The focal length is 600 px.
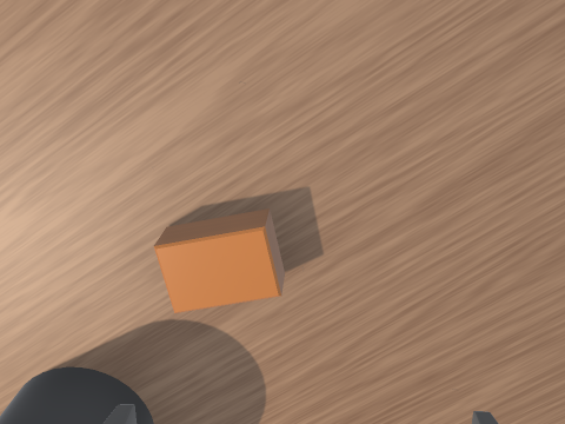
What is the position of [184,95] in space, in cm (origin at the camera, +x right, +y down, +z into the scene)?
(-4.7, -5.6, 29.1)

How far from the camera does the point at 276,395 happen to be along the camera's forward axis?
0.348 metres

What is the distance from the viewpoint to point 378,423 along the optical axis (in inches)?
13.77

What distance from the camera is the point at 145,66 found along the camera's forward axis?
28.7cm

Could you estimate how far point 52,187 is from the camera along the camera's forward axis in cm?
31.2

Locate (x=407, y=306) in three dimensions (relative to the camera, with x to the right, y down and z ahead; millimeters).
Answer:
(68, 51, 322)

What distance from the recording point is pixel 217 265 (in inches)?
11.43

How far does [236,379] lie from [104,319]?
0.268 ft

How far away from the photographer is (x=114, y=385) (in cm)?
34.5

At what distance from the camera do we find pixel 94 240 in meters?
0.321

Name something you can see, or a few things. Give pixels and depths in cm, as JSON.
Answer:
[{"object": "block", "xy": [220, 260], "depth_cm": 28.9}]

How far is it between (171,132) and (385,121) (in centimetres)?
10.5

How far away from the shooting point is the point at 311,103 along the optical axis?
11.32 inches

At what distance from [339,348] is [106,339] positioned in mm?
131
